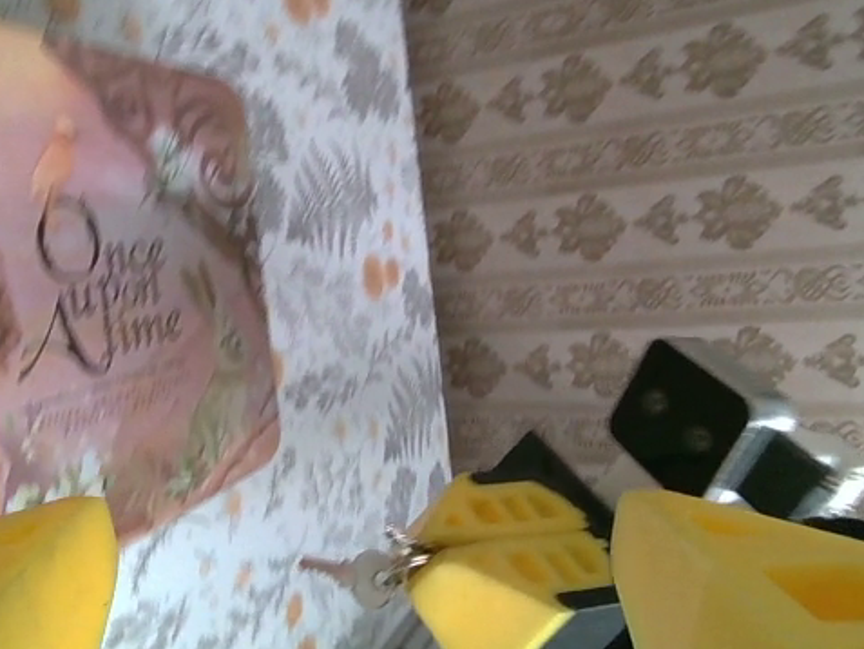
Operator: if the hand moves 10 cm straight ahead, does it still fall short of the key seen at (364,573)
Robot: no
